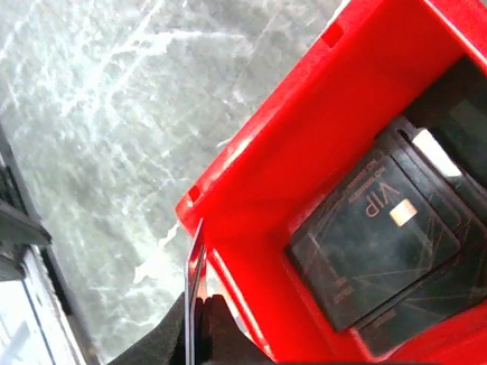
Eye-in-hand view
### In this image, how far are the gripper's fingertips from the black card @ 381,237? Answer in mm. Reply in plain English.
102mm away.

